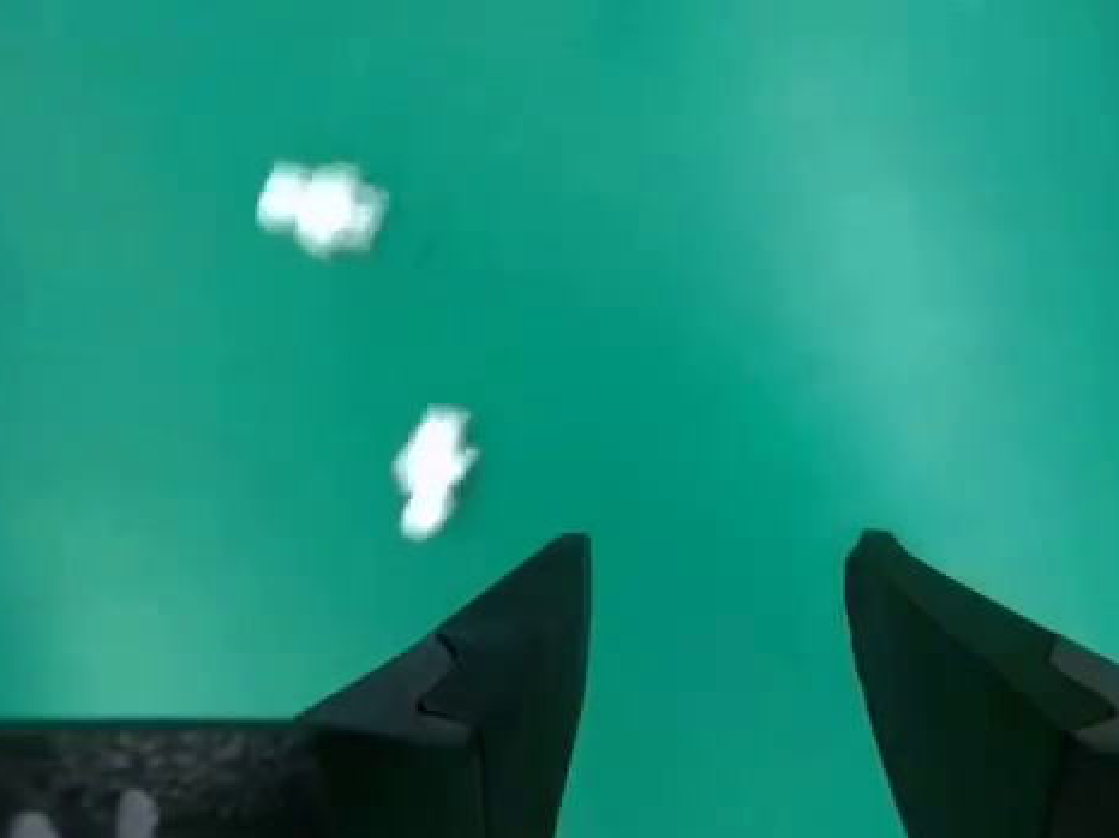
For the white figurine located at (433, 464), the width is 2.1 cm.
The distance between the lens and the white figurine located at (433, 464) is 24.6 cm.
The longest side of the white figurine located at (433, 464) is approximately 4.3 cm.
